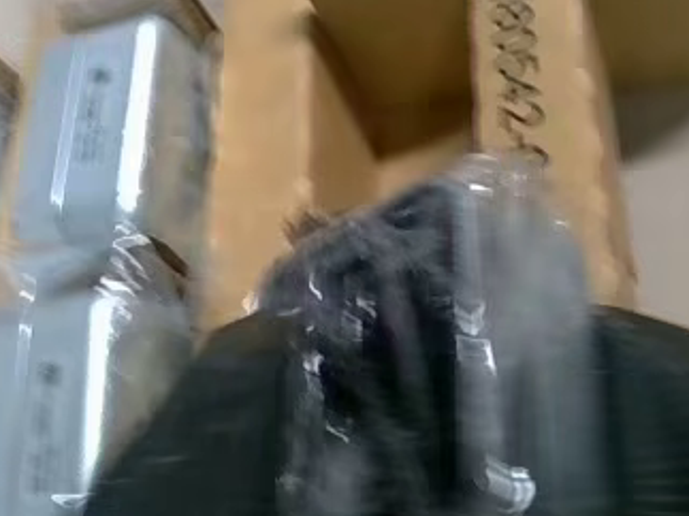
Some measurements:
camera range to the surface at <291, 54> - 14.0 cm.
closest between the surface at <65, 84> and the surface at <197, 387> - The surface at <197, 387>.
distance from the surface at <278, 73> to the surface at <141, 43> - 2.2 cm.
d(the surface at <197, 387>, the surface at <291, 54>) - 6.6 cm.
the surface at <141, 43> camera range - 13.6 cm.
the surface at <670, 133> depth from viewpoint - 14.7 cm.
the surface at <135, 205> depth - 12.5 cm.
